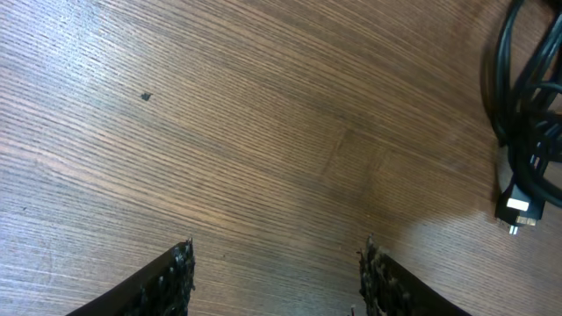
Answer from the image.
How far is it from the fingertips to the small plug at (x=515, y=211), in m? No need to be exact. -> 0.25 m
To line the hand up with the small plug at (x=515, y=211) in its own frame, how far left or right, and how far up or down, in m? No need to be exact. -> right: 0.20 m / down: 0.07 m
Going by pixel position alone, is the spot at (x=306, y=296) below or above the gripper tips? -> below
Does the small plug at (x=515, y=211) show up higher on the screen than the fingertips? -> yes
